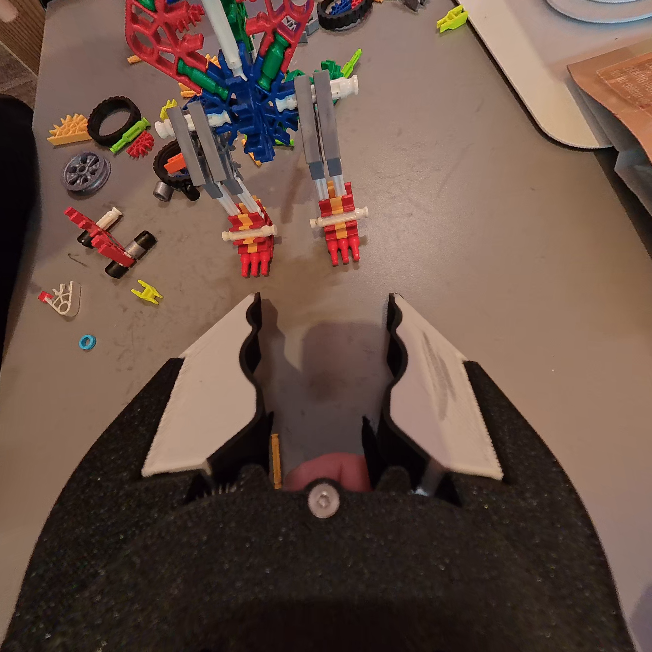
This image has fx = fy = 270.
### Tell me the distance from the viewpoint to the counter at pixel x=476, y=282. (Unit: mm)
Approx. 148 millimetres.

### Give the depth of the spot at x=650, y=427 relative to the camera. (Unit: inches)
Approx. 5 inches.

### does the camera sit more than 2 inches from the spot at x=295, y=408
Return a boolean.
True

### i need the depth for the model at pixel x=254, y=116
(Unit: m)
Approx. 0.10 metres.

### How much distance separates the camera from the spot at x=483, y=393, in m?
Approx. 0.08 metres.

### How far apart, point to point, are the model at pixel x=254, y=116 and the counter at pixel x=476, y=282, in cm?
Approx. 13 centimetres.

